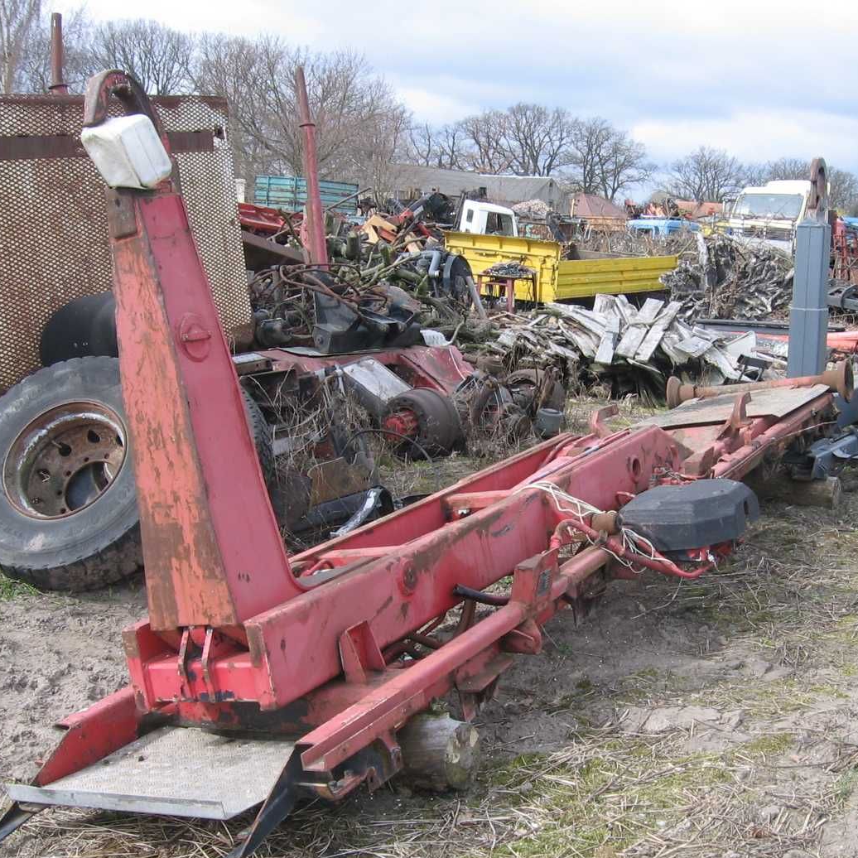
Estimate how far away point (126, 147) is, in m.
2.71
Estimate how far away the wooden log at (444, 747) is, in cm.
323.8
